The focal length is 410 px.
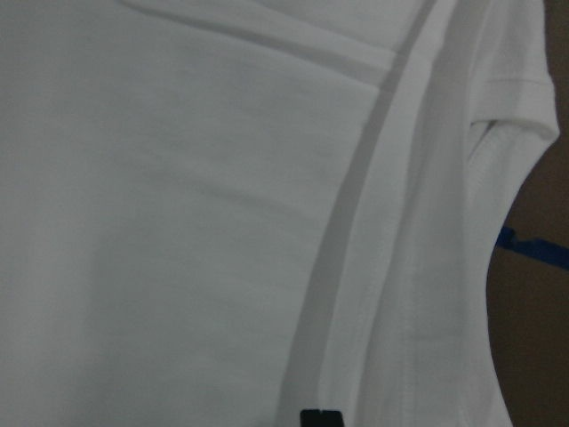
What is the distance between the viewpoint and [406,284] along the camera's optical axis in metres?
0.184

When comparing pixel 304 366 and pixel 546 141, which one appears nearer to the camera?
pixel 304 366

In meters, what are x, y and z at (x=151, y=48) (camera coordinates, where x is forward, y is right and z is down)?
(0.187, -0.061, -0.075)

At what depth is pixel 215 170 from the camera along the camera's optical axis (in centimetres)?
18.4

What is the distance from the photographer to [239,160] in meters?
0.185

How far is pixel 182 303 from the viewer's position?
17.9cm

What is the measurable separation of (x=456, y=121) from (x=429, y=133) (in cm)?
1.4

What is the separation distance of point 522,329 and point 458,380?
38mm

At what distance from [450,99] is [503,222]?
64mm

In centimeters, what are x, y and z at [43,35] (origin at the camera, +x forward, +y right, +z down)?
(18.6, -11.0, -8.1)

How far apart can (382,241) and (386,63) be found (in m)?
0.085

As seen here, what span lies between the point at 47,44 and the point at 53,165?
56 mm

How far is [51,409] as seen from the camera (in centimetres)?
17.4

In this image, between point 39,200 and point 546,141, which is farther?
point 546,141

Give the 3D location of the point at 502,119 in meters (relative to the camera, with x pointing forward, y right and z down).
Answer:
(0.198, 0.105, -0.045)

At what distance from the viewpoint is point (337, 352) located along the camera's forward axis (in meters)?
0.179

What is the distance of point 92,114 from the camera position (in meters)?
0.183

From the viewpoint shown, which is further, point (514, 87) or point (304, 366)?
point (514, 87)

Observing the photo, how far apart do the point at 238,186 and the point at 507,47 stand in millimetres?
149

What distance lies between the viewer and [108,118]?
0.603ft

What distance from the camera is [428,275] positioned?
185mm
